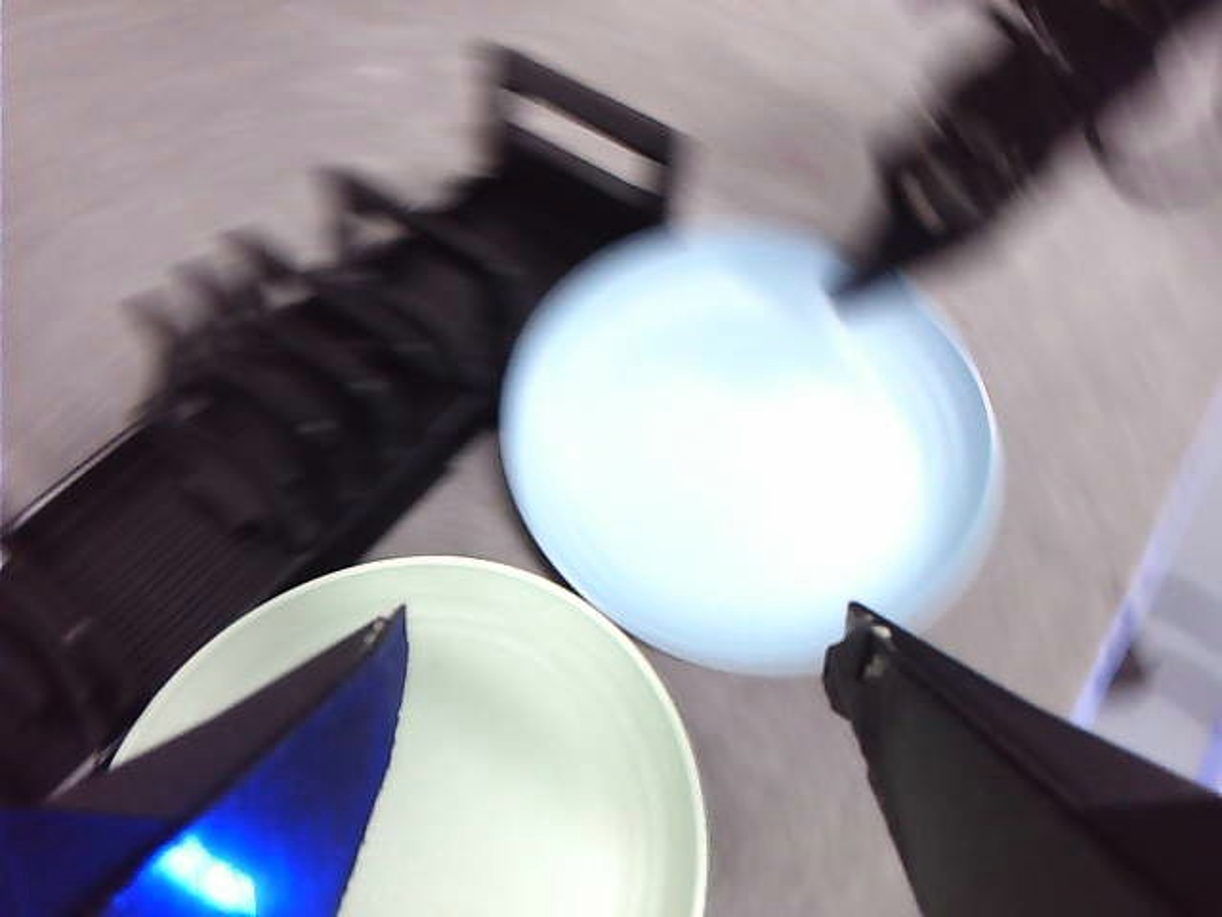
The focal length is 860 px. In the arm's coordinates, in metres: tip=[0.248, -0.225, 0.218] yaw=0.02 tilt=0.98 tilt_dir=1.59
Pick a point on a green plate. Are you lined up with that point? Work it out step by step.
Green plate: at (541, 793)
Spot straight below the gripper: (637, 912)
Gap right in the picture ≈ -0.009 m
Gap up in the picture ≈ -0.027 m, after correcting for the viewing angle (in raw pixels, the point is above the landing spot)
Picture right, in the arm's axes = (cos(yaw), sin(yaw)) = (cos(0.02), sin(0.02)) = (1.000, 0.020)
Picture up, in the arm's axes = (-sin(yaw), cos(yaw)) = (-0.020, 1.000)
Move = gap right * picture right + gap up * picture up = -0.009 * (1.000, 0.020) + (-0.027) * (-0.020, 1.000) = (-0.008, -0.027) m
New position = tip + move = (0.248, -0.225) + (-0.008, -0.027) = (0.240, -0.252) m
Distance to move = sqrt((-0.008)^2 + (-0.027)^2) = 0.028 m
Lined up (within 0.02 m)? 0.028 >= 0.02, so no
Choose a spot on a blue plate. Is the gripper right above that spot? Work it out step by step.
Blue plate: at (739, 457)
Spot straight below the gripper: (637, 912)
Gap right in the picture ≈ 0.049 m
Gap up in the picture ≈ 0.181 m
Picture right, in the arm's axes = (cos(yaw), sin(yaw)) = (cos(0.02), sin(0.02)) = (1.000, 0.020)
Picture up, in the arm's axes = (-sin(yaw), cos(yaw)) = (-0.020, 1.000)
Move = gap right * picture right + gap up * picture up = 0.049 * (1.000, 0.020) + 0.181 * (-0.020, 1.000) = (0.045, 0.182) m
New position = tip + move = (0.248, -0.225) + (0.045, 0.182) = (0.293, -0.043) m
Distance to move = sqrt(0.045^2 + 0.182^2) = 0.187 m
Lined up (within 0.02 m)? 0.187 >= 0.02, so no
